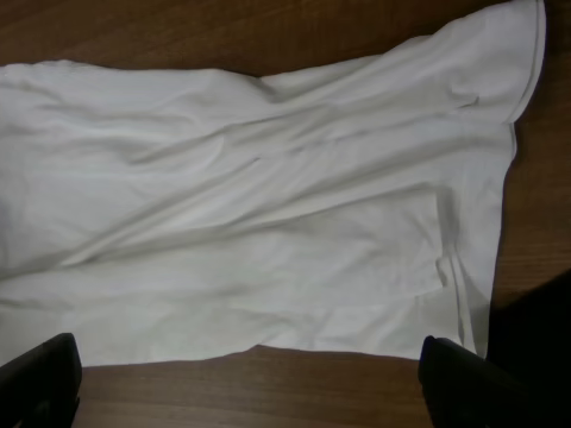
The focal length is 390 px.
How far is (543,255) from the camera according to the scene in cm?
24.9

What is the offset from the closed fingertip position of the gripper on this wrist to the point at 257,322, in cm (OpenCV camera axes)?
(-1.5, 5.1, 20.8)

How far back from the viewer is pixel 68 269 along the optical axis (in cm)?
34.8

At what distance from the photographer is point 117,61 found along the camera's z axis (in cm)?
31.9

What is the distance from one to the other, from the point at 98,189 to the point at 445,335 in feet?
0.99

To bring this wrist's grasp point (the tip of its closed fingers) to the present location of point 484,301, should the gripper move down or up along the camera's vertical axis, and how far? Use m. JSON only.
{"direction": "down", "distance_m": 0.022}

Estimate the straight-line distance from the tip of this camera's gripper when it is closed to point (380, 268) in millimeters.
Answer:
195

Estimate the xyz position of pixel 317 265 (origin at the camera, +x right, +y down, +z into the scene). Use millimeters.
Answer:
(23, 38, 287)

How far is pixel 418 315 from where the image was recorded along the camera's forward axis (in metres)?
0.27

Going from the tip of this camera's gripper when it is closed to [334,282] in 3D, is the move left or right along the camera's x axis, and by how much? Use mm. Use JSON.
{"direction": "right", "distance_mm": 42}

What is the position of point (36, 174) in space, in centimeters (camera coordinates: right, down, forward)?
(-23.9, -3.8, 35.1)

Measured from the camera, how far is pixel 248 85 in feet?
0.95

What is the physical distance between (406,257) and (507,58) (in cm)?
13.7

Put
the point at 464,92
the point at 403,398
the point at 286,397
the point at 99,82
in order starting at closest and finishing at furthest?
the point at 464,92
the point at 403,398
the point at 286,397
the point at 99,82

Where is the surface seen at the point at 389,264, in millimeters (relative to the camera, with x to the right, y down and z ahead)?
(72, 35, 273)

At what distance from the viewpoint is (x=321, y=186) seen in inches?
11.12

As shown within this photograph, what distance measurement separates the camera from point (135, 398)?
0.34 metres

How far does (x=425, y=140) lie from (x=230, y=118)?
0.464 feet

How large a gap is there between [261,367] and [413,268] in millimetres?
141

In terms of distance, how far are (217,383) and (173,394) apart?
4.6cm

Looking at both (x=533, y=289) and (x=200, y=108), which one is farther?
(x=200, y=108)

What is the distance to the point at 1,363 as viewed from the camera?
0.38m

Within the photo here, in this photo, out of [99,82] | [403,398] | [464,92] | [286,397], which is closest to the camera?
[464,92]

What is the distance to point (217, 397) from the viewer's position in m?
0.32

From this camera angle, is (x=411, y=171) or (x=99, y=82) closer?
(x=411, y=171)

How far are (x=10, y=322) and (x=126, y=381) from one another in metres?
0.15
